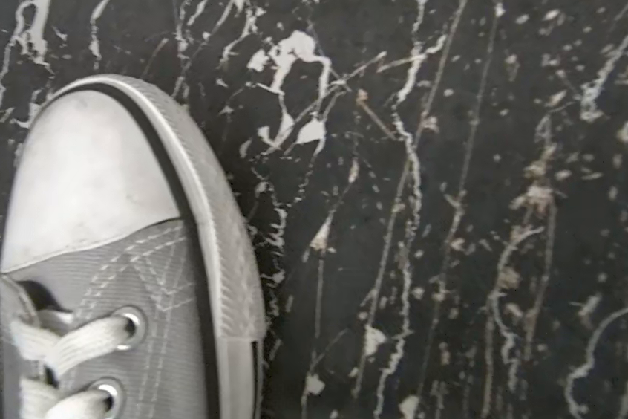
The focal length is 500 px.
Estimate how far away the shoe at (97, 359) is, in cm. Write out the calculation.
Real size ≈ 7.2 cm
Edge pixels: (2, 348), (260, 380)
Size in the image = √((260 - 2)² + (380 - 348)²) = 260 px
Distance from the camera = focal length × real size / size in the image = 500 × 7.2 / 260 = 13.8 cm
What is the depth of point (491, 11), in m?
0.15
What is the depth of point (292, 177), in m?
0.17
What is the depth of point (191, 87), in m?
0.19
